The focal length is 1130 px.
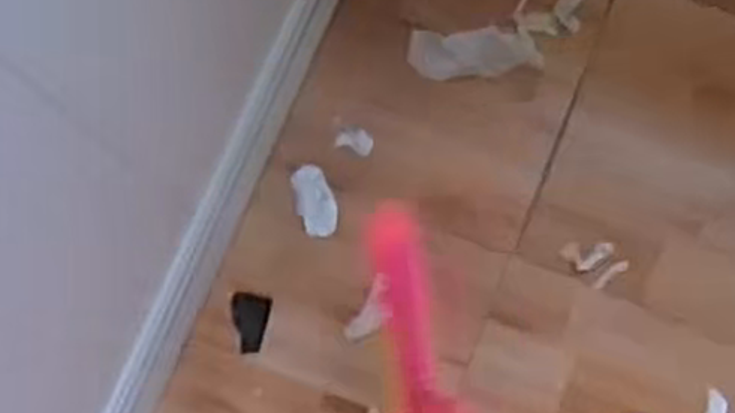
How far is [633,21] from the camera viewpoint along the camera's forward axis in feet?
4.459

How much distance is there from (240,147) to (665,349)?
522mm

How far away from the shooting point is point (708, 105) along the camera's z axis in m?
1.308

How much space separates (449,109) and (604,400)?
1.262 feet

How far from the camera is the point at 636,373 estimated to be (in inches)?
49.29

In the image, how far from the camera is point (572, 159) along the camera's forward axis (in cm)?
129.7

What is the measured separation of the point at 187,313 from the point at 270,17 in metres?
0.328

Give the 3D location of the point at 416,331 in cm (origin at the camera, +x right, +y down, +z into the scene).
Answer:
(4.8, 12.1, 109.8)

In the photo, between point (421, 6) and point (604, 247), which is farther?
point (421, 6)

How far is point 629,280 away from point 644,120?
197 millimetres

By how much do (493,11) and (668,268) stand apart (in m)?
0.382

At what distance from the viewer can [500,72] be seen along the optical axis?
1.340 metres

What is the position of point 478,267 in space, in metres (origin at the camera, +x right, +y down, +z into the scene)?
(0.126, 0.069, 1.285)

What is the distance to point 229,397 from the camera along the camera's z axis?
49.43 inches

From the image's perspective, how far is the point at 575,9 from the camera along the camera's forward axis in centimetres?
137.6

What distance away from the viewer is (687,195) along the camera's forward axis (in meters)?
1.274

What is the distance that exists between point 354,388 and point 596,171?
1.217ft

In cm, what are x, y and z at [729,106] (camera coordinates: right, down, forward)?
(42.7, -11.8, 130.0)

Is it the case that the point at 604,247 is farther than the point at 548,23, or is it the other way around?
the point at 548,23

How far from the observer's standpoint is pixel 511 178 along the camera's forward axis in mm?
1299
